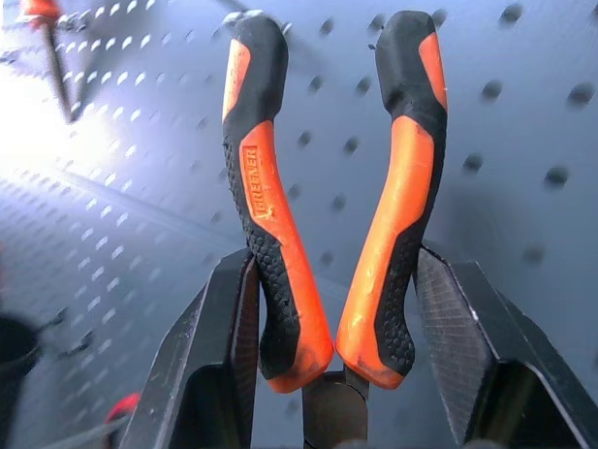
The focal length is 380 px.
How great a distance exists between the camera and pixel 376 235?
8.6 centimetres

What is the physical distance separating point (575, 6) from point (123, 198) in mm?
243

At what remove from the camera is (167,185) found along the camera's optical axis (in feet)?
0.72

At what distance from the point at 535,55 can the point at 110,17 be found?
258 mm

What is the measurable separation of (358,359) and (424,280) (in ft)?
0.08

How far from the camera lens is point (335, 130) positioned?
0.16 meters

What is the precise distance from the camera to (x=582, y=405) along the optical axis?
0.06m

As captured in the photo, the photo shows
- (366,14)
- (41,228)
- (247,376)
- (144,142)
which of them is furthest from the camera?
(41,228)

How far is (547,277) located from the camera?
0.12m

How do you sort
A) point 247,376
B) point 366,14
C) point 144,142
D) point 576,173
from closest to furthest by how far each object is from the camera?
1. point 247,376
2. point 576,173
3. point 366,14
4. point 144,142

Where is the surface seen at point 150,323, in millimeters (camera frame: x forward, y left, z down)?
(224, 87, 58)

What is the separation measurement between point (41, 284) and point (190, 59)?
9.01 inches

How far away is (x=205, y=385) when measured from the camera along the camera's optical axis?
0.199 feet

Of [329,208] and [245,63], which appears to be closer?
[245,63]

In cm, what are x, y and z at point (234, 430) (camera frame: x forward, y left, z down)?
(6.5, 1.1, 3.5)

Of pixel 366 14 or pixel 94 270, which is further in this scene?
pixel 94 270

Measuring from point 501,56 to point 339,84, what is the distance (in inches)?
2.32

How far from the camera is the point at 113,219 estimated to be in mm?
251

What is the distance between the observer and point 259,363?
0.09 metres

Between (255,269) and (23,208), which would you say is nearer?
(255,269)

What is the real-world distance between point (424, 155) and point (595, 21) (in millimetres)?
84

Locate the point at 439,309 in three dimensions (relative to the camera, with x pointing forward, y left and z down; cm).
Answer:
(8.2, -3.0, 1.8)

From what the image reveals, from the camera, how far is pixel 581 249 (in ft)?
0.38
